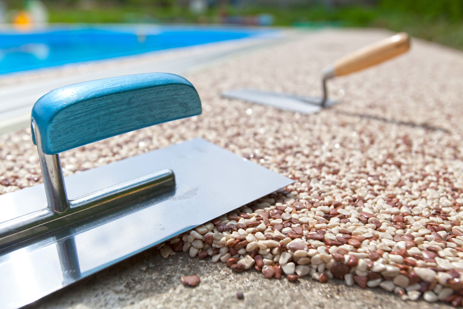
Q: Give the true size of the trowel metal blade @ x=279, y=100 along its longest axis. Roughly is fine.
A: 16 cm.
Q: Which of the trowel @ x=327, y=74 and the blue wooden handle @ x=111, y=109 is at the greater distance from the camera?
A: The trowel.
Q: How long is the blue wooden handle @ x=111, y=109 in reality? Roughly is fine.
A: 12 cm.
Q: Need the trowel @ x=327, y=74's length. Roughly is fine.
A: 26 cm.
